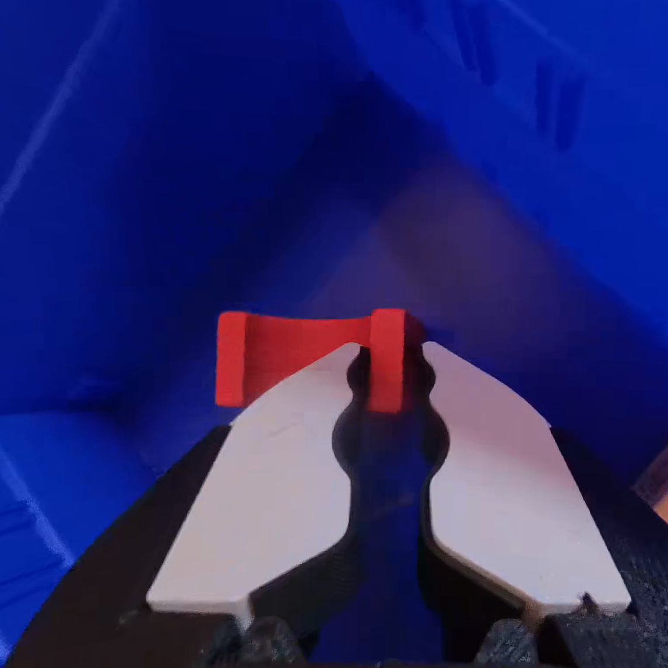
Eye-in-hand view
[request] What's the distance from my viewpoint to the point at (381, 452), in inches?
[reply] Roughly 6.7 inches from the viewpoint.
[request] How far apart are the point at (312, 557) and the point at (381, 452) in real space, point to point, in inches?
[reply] ~4.2 inches
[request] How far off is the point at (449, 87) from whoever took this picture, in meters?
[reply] I'd say 0.131 meters.
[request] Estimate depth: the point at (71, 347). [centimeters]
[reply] Roughly 18.2 centimeters from the viewpoint.
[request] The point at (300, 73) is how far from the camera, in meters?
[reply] Close to 0.161 meters.
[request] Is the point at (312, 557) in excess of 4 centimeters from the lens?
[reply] yes
